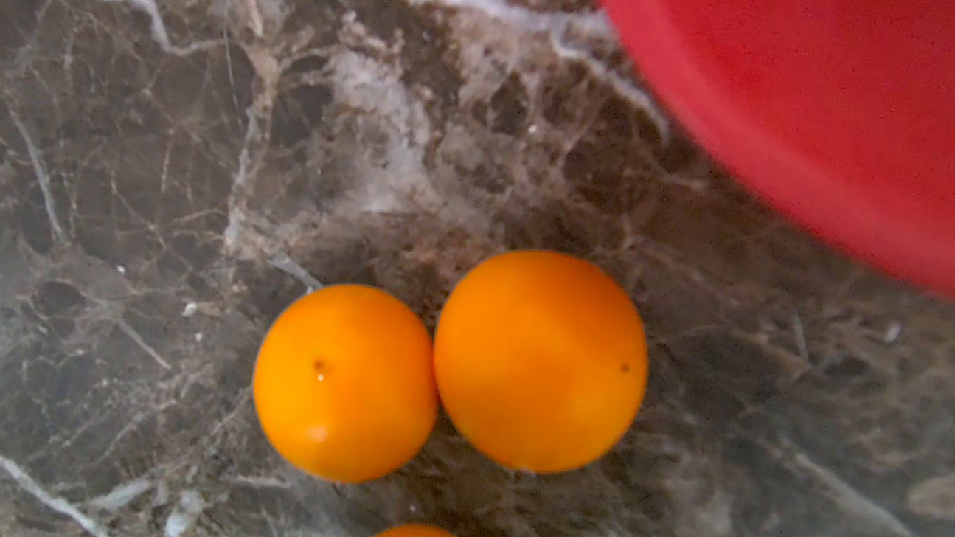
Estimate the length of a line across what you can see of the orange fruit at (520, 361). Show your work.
Actual size ≈ 3.1 cm
Edges: (434, 361), (647, 361)
Apparent size = 647 - 434 = 213 px
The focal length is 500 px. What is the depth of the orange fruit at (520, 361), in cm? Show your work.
Distance = focal length · actual size / apparent size = 500 · 3.1 / 213 = 7.3 cm
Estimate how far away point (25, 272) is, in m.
0.127
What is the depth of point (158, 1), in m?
0.108
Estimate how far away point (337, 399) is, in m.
0.077
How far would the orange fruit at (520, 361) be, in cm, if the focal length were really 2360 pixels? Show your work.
Distance = focal length · actual size / apparent size = 2360 · 3.1 / 213 = 34.3 cm
